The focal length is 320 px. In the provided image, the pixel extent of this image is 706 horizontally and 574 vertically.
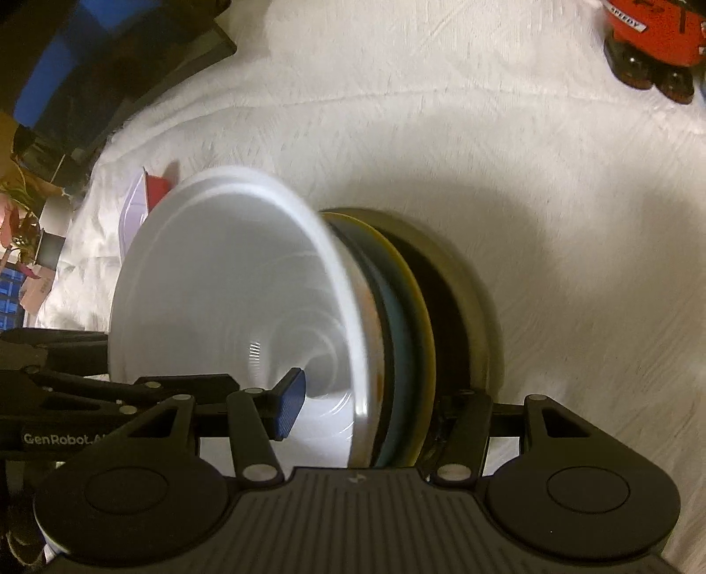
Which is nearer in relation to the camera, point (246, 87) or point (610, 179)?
point (610, 179)

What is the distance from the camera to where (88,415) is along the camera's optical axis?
0.081m

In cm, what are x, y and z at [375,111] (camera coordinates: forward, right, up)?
(25.4, 1.8, 16.0)

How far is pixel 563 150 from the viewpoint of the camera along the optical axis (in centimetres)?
18.0

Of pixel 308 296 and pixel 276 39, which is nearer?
pixel 308 296

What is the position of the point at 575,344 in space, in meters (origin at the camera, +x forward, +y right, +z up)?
(0.157, 0.126, -0.027)

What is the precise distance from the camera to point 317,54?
0.266 metres

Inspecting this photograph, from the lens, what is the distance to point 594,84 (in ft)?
0.560

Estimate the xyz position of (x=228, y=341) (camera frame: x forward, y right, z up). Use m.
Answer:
(0.155, -0.063, -0.022)

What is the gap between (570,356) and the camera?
0.514ft

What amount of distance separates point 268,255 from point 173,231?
4.3cm

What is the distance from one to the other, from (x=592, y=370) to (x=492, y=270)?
3.45 inches

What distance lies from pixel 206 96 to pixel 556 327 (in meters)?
0.435

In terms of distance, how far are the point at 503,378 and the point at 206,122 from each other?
393 millimetres

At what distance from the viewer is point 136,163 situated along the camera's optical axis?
39.0cm

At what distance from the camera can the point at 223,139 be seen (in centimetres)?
31.6

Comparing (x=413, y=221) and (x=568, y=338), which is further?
(x=413, y=221)

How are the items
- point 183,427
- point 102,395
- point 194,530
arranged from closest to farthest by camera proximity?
point 194,530 → point 183,427 → point 102,395

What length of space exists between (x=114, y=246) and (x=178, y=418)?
1.707ft

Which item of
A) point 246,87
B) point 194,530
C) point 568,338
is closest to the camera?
point 194,530

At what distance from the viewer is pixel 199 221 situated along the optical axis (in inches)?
4.68

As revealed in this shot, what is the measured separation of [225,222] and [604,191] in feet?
0.731

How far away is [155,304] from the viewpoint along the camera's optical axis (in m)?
0.131
